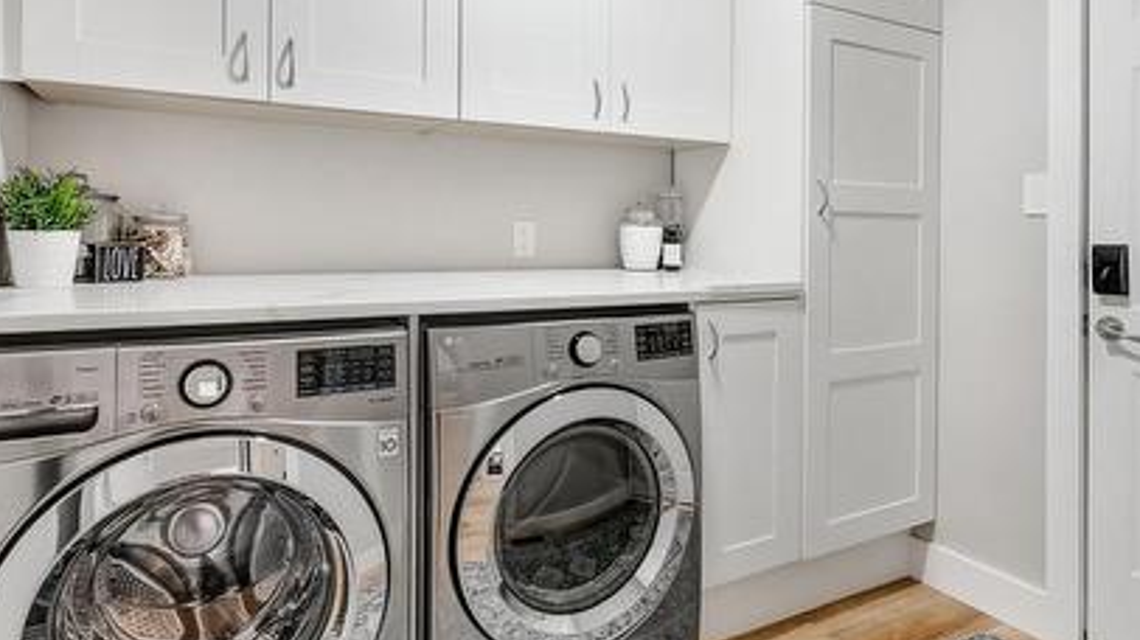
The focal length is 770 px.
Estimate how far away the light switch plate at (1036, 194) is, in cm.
225.4
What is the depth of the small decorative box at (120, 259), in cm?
183.4
